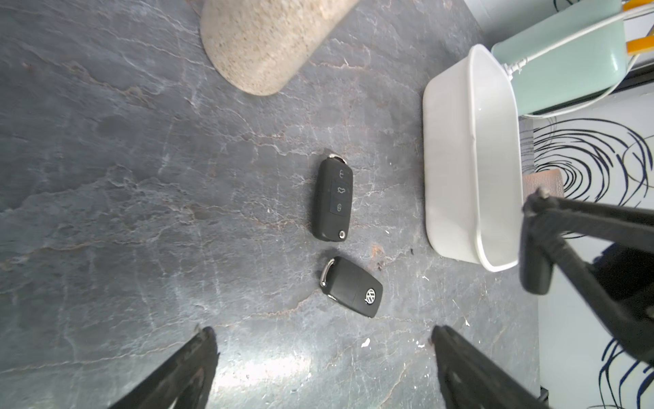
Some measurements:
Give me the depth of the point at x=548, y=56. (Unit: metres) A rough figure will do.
The point at x=548, y=56 sits about 0.36 metres away.
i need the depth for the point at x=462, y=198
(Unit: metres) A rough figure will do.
Roughly 0.24 metres.
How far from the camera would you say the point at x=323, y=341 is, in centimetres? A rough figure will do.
Its depth is about 19 centimetres.
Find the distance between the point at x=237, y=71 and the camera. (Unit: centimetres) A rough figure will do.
It's roughly 14 centimetres from the lens.
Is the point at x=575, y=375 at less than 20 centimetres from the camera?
nope
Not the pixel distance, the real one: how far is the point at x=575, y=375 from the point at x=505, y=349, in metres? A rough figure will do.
Best guess: 0.31 metres.
